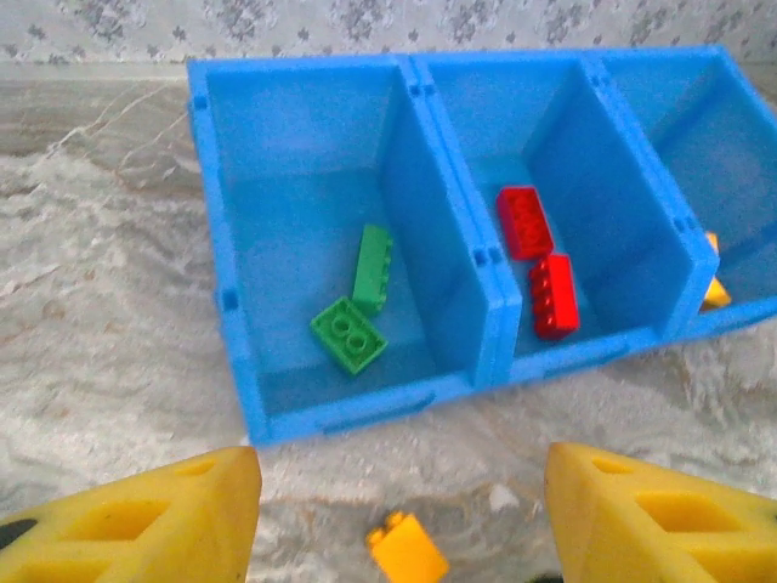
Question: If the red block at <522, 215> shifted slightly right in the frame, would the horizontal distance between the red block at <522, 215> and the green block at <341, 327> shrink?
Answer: No

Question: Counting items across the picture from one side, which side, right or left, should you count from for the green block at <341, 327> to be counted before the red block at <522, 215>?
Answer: Left

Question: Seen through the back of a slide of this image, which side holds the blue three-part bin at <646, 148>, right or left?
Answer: Left

